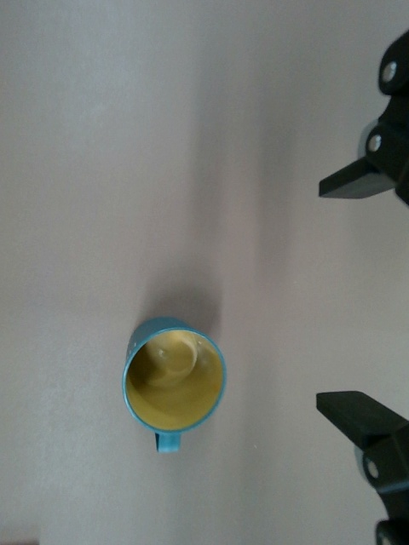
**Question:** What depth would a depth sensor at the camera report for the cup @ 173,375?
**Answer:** The camera is separated from the cup @ 173,375 by 35.2 cm.

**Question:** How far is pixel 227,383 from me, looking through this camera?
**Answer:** The range from the camera to pixel 227,383 is 36.9 cm.

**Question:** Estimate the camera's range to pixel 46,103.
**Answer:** The depth of pixel 46,103 is 32.5 cm.

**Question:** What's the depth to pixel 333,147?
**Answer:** Pixel 333,147 appears at a camera distance of 40.1 cm.

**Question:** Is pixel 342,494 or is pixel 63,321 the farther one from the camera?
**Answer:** From the camera's viewpoint, the farther of pixel 342,494 and pixel 63,321 is pixel 342,494.

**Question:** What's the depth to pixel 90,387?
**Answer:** Relative to the camera, pixel 90,387 sits at a depth of 33.4 cm.

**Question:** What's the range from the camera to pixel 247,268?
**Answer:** From the viewpoint of this photo, pixel 247,268 is 37.4 cm away.

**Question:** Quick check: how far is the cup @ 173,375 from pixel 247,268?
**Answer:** From the cup @ 173,375 to pixel 247,268 it is 14.3 cm.

